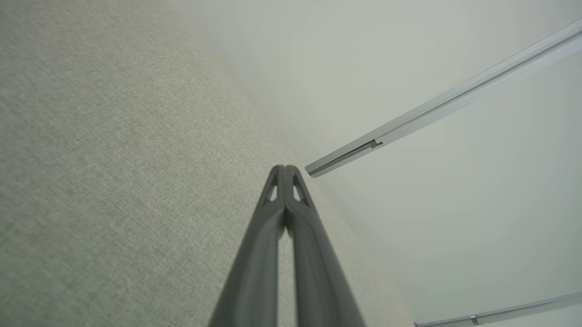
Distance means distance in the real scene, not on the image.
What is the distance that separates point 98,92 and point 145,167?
0.071 m

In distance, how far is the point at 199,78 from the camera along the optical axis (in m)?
0.300

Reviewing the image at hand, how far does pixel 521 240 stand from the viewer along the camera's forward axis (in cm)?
70.5

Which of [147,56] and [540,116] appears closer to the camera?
[147,56]

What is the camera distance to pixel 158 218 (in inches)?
6.37

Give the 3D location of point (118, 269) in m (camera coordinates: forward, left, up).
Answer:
(0.130, 0.104, -0.068)

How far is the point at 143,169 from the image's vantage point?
171 mm

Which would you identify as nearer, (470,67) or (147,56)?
(147,56)

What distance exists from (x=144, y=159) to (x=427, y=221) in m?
0.891

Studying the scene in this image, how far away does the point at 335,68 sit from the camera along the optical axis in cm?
61.6

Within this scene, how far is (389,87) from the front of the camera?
0.624 meters

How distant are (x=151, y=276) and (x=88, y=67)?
0.171 meters

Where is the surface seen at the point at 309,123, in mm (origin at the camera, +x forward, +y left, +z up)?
(694, -57, 104)

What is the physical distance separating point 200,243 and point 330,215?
0.899 feet

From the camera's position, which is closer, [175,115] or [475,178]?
[175,115]

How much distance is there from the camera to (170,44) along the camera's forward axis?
0.940ft

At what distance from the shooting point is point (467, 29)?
1.762 feet

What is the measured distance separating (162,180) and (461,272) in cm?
106.3

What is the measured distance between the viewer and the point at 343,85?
2.081 ft

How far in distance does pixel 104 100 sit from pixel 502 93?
78.6cm

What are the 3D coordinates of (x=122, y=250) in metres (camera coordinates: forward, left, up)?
(0.136, 0.106, -0.059)

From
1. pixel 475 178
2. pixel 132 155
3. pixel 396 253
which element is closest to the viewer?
pixel 132 155

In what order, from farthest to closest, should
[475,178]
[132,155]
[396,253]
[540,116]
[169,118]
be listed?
1. [396,253]
2. [475,178]
3. [540,116]
4. [169,118]
5. [132,155]
